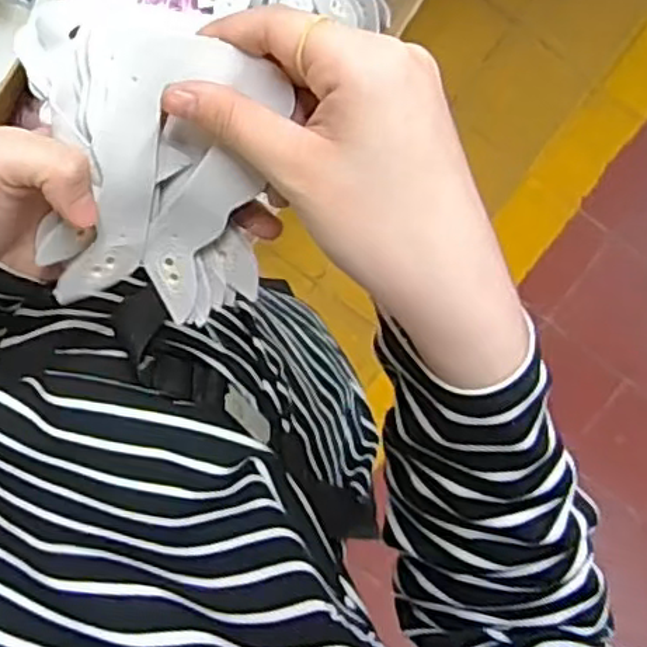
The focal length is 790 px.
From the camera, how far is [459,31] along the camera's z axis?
1458mm

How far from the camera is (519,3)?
1402mm

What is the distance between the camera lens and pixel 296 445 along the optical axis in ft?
1.459

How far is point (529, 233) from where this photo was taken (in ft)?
5.096

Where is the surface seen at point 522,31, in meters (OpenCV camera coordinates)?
(0.345, -0.522, 1.421)

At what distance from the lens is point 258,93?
277mm

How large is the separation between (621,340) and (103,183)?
58.88 inches

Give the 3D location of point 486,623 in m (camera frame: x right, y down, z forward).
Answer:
(0.062, 0.121, 0.391)

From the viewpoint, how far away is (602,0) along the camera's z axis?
4.551 feet

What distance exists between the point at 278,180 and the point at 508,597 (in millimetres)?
208

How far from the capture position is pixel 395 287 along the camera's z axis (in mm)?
265

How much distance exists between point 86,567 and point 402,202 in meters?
0.158

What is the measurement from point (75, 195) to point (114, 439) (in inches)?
4.58

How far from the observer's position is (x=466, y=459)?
1.039ft

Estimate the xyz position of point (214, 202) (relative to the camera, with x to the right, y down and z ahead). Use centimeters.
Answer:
(-4.2, -4.7, 29.8)

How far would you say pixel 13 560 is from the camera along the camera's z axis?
259mm

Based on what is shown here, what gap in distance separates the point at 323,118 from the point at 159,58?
0.219ft
